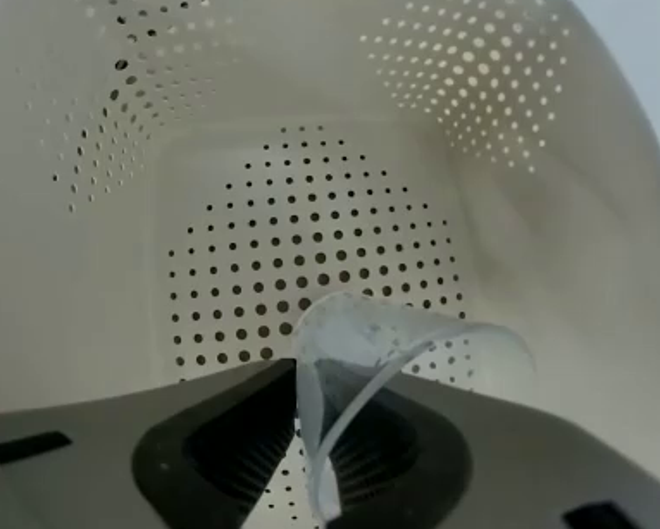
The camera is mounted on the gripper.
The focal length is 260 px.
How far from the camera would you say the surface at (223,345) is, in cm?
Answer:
About 16.1 cm
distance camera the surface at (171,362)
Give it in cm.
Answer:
About 15.7 cm
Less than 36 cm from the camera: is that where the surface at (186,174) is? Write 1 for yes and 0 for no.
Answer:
1
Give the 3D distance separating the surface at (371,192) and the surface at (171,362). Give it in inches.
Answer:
About 7.3 in
